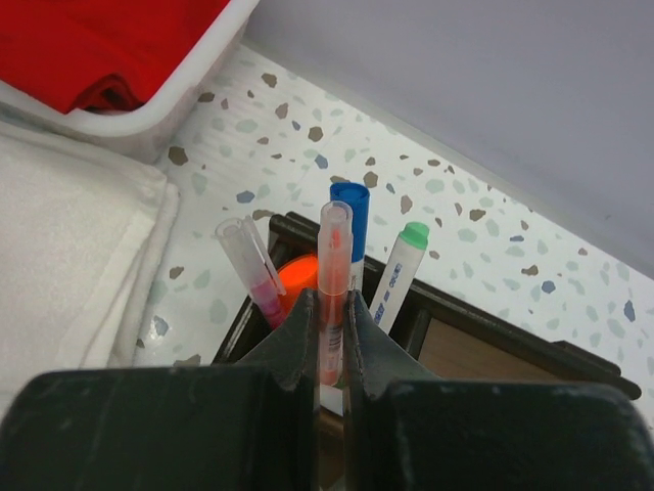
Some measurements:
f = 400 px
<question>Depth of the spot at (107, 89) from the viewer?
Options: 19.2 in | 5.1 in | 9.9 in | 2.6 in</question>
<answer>9.9 in</answer>
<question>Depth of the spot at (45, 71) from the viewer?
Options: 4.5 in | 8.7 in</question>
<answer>8.7 in</answer>
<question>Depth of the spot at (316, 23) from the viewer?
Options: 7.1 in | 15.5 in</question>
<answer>15.5 in</answer>
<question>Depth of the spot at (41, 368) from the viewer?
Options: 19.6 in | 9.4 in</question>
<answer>9.4 in</answer>
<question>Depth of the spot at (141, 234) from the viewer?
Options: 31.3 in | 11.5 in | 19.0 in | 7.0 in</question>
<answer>11.5 in</answer>
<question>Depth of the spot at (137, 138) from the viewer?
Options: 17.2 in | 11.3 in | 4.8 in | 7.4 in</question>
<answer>11.3 in</answer>
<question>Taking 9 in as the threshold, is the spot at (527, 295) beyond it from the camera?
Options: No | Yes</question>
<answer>Yes</answer>
